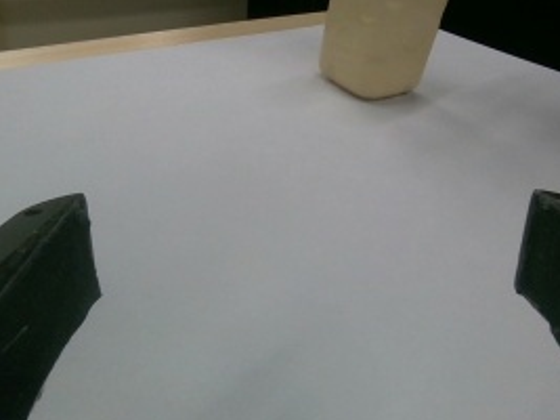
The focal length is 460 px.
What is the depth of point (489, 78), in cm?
51.1
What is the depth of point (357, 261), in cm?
24.4
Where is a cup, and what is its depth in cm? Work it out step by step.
Location: (382, 28)
Opposite edges: (325, 16), (432, 40)
Span in the image = √((432 − 325)² + (40 − 16)²) = 110 px
Physical span ≈ 9.7 cm
Depth = focal length × physical span / span in the image = 460 × 9.7 / 110 = 40.6 cm
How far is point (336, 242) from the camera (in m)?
0.255
